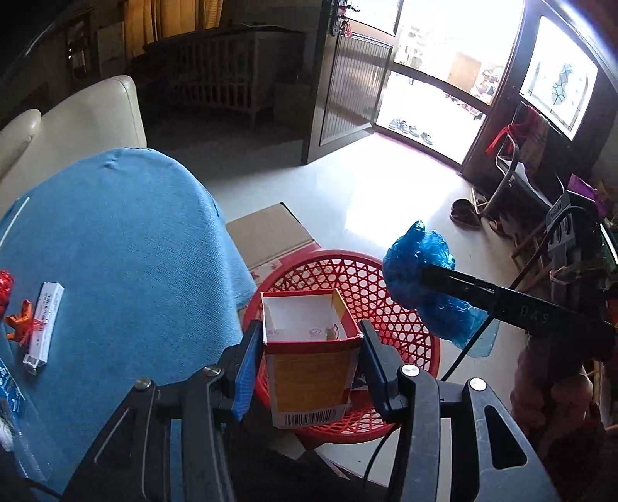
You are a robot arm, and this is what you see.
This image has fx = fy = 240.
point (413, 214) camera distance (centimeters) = 128.3
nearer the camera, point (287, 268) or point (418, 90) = point (287, 268)
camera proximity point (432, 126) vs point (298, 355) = point (298, 355)
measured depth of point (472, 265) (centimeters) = 112.9
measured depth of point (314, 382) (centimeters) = 10.9
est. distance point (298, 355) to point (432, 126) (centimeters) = 283.3
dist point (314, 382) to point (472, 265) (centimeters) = 138.8
